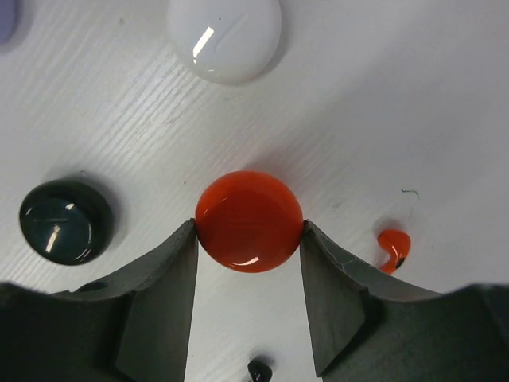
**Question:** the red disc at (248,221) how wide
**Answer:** about 1.8 inches

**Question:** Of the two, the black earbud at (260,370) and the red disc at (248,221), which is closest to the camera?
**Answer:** the red disc

